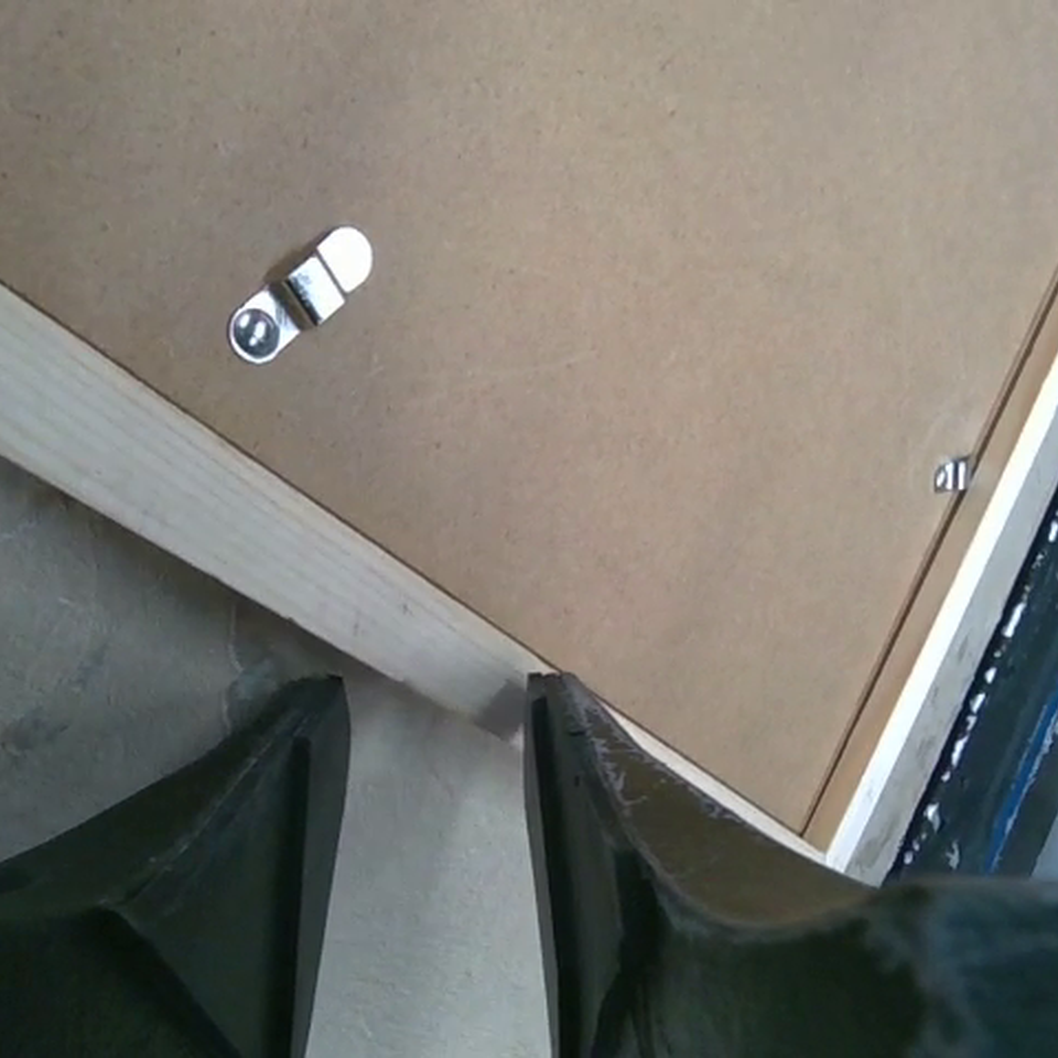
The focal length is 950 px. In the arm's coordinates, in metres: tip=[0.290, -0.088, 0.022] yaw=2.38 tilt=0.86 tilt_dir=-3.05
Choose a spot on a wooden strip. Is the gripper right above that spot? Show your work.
Wooden strip: at (860, 825)
Spot straight below the gripper: (438, 698)
Error right in the picture ≈ 0.131 m
Error up in the picture ≈ -0.067 m
Picture right, in the arm's axes = (cos(yaw), sin(yaw)) = (cos(2.38), sin(2.38)) = (-0.724, 0.690)
Picture up, in the arm's axes = (-sin(yaw), cos(yaw)) = (-0.690, -0.724)
Move = error right · picture right + error up · picture up = 0.131 · (-0.724, 0.690) + (-0.067) · (-0.690, -0.724) = (-0.049, 0.139) m
Goal = tip + move = (0.290, -0.088) + (-0.049, 0.139) = (0.241, 0.051) m
Length of the move = √((-0.049)² + 0.139²) = 0.147 m
Lined up (within 0.02 m)? 0.147 ≥ 0.02, so no
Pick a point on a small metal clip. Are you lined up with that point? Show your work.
Small metal clip: at (300, 298)
Spot straight below the gripper: (438, 698)
Error right in the picture ≈ -0.021 m
Error up in the picture ≈ 0.060 m
Picture right, in the arm's axes = (cos(yaw), sin(yaw)) = (cos(2.38), sin(2.38)) = (-0.724, 0.690)
Picture up, in the arm's axes = (-sin(yaw), cos(yaw)) = (-0.690, -0.724)
Move = error right · picture right + error up · picture up = -0.021 · (-0.724, 0.690) + 0.060 · (-0.690, -0.724) = (-0.026, -0.058) m
Goal = tip + move = (0.290, -0.088) + (-0.026, -0.058) = (0.264, -0.146) m
Length of the move = √((-0.026)² + (-0.058)²) = 0.064 m
Lined up (within 0.02 m)? 0.064 ≥ 0.02, so no
